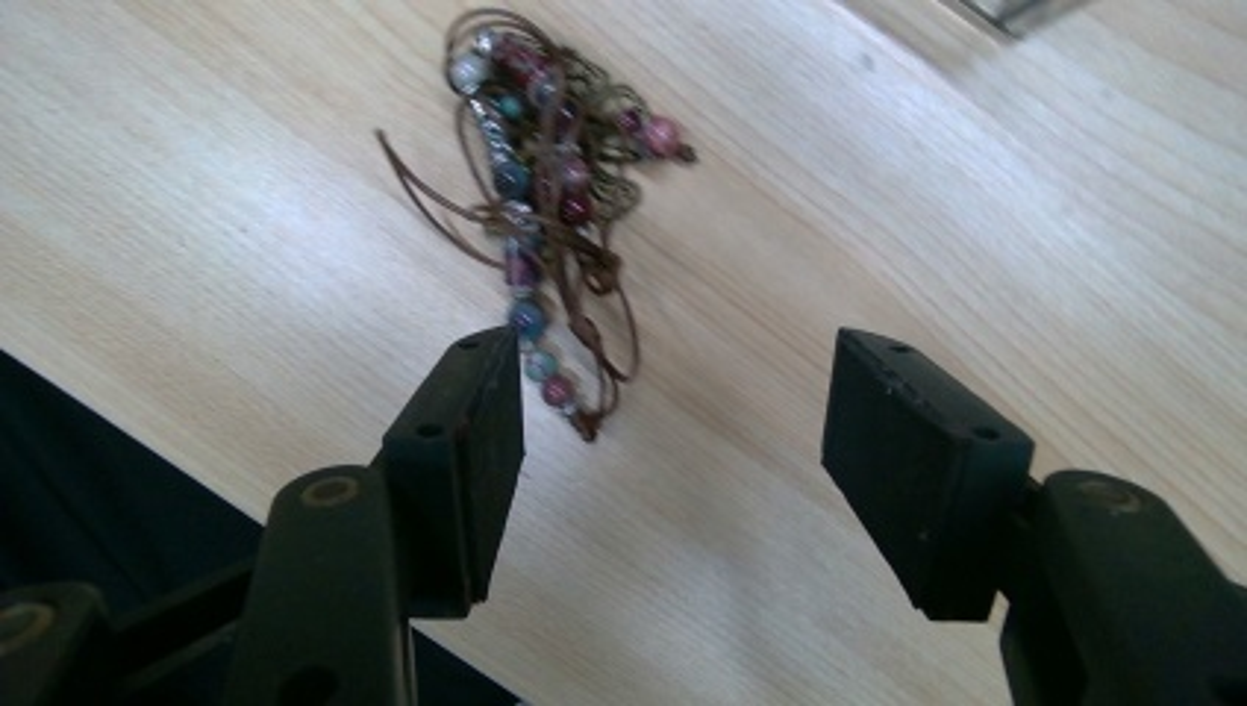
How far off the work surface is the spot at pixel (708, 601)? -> 0.0 inches
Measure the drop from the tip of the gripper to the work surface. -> 1.8 inches
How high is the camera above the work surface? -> 6.2 inches
